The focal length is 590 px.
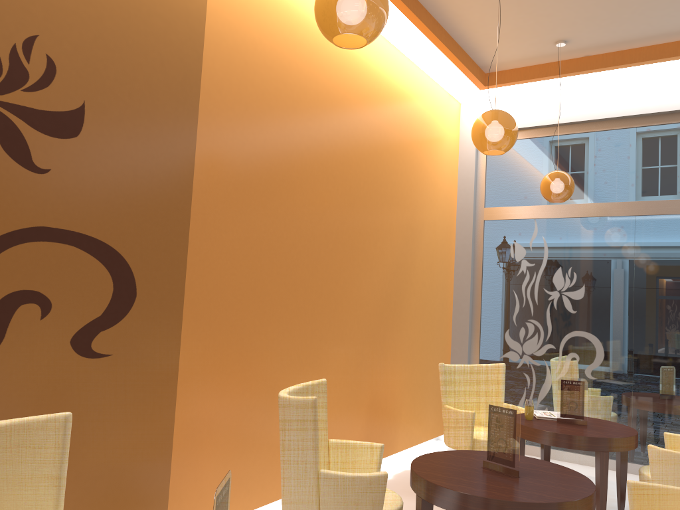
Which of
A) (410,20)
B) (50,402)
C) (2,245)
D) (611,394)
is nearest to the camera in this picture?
(2,245)

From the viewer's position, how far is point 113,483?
2938 mm

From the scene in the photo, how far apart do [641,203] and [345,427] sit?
12.0 feet

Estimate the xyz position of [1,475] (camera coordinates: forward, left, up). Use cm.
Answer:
(200, 115, -75)

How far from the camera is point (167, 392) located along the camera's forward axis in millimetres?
3220

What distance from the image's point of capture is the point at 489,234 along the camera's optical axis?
6.63 metres

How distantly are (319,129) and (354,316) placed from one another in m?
1.54

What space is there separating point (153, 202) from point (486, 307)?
4.40 metres

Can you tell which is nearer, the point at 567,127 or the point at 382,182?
the point at 382,182

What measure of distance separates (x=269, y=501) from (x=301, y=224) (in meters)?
1.92

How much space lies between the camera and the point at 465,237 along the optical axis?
6.69 m

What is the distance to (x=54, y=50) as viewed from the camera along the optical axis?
2668 millimetres

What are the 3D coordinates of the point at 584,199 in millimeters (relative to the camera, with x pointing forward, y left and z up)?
(6120, -2543, 576)

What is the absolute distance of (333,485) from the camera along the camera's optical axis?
2.75 m

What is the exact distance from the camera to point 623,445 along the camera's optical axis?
3943mm

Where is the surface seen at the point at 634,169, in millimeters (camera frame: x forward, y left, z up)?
(5896, -2949, 861)

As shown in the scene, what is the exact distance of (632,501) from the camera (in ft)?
9.36

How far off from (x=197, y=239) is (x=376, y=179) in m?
2.19

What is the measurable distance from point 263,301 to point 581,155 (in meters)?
4.03

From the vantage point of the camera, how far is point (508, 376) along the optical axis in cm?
636

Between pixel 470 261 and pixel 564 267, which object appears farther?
pixel 470 261

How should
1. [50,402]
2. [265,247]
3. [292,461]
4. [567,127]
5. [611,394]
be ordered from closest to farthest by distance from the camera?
[50,402] < [292,461] < [265,247] < [611,394] < [567,127]

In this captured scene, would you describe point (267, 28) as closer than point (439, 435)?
Yes
